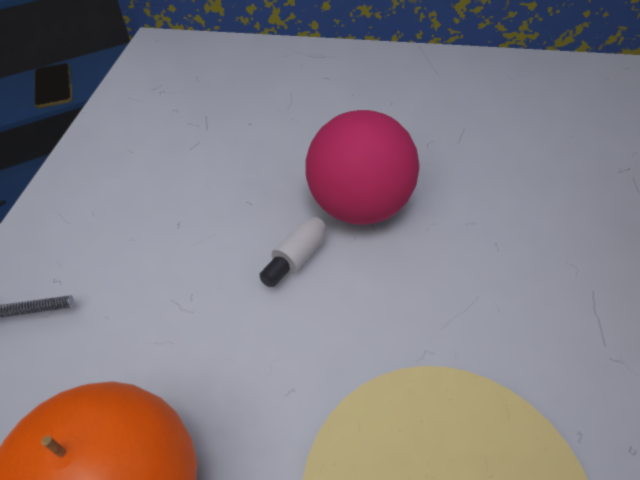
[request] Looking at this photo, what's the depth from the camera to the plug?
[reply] roughly 24.2cm
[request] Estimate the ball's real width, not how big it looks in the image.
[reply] roughly 5.4cm
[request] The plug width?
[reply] roughly 1.4cm
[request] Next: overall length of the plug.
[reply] roughly 4.3cm
